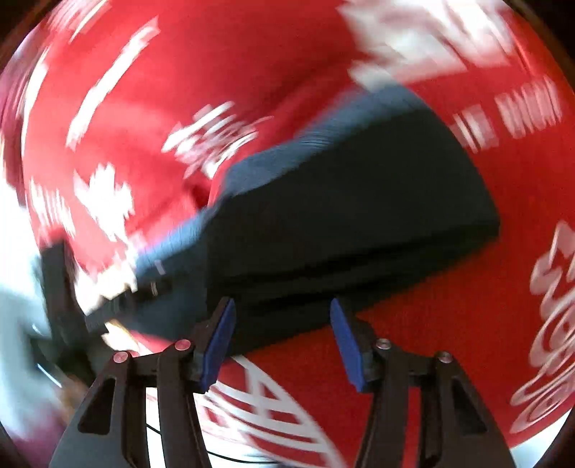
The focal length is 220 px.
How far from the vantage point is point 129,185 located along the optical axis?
1.274 ft

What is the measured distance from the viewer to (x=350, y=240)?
0.157m

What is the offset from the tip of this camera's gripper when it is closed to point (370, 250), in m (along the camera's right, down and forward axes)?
(0.061, -0.033, 0.020)

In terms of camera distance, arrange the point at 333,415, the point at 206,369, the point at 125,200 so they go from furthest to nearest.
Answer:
the point at 125,200
the point at 333,415
the point at 206,369

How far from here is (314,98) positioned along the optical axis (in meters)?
0.233

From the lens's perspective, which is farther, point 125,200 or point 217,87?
point 125,200

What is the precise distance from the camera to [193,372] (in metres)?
0.067

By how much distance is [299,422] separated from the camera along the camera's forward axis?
155 millimetres

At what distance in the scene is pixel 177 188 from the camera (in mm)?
421

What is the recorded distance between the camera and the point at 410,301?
13.1 centimetres

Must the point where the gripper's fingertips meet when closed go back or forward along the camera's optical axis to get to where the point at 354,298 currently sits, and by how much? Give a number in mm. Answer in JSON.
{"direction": "forward", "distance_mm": 22}

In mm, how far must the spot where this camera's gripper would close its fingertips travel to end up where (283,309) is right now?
51

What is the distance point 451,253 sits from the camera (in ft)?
0.393

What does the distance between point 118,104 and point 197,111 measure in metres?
0.161

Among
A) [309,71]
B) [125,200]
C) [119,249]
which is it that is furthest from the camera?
[119,249]

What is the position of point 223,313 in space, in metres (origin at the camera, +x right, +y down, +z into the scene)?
(-0.029, 0.034, 0.104)

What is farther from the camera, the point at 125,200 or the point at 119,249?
the point at 119,249

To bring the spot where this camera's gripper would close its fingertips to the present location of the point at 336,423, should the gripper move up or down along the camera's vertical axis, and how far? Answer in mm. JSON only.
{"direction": "down", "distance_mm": 115}

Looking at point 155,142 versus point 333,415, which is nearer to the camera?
point 333,415

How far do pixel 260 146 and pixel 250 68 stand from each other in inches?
4.29

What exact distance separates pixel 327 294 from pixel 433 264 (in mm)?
81

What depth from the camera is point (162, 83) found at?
22.0 cm

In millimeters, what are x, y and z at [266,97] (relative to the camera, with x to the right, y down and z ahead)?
(-22, -204, 258)

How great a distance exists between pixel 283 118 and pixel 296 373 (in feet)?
0.929

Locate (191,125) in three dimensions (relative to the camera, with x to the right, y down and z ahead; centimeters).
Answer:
(-14.0, -18.4, 28.5)

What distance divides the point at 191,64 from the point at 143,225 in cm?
39.5

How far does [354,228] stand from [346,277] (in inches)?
1.42
